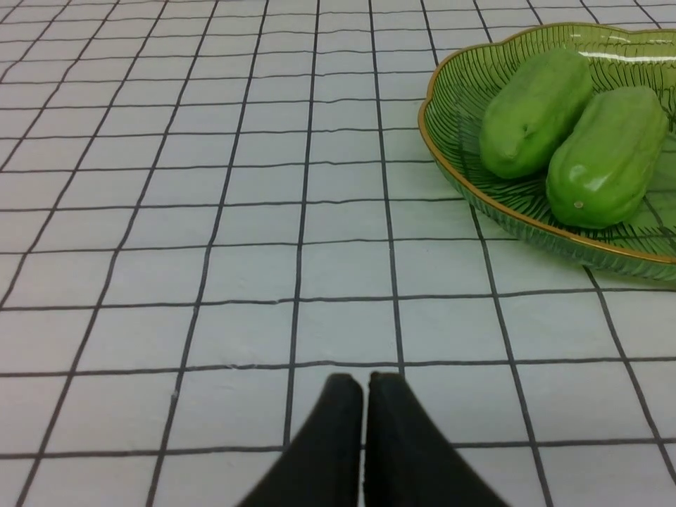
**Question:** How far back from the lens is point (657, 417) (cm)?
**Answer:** 25.2 centimetres

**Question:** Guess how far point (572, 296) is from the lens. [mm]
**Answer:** 303 millimetres

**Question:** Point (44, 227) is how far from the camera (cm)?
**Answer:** 35.6 centimetres

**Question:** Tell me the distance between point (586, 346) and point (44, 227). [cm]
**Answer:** 28.8 centimetres

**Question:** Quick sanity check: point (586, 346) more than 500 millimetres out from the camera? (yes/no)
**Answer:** no

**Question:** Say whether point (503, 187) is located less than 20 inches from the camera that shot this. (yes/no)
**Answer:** yes

